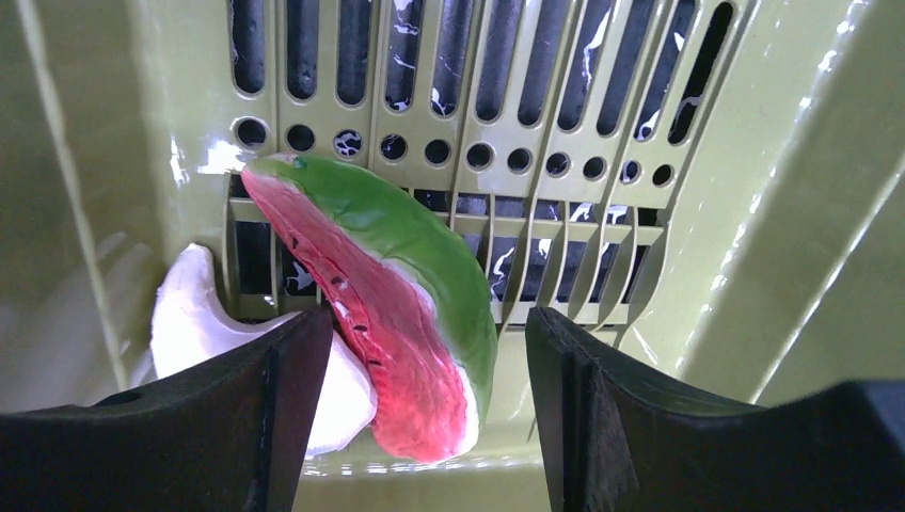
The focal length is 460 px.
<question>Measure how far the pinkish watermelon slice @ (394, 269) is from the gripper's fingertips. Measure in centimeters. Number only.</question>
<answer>2.2</answer>
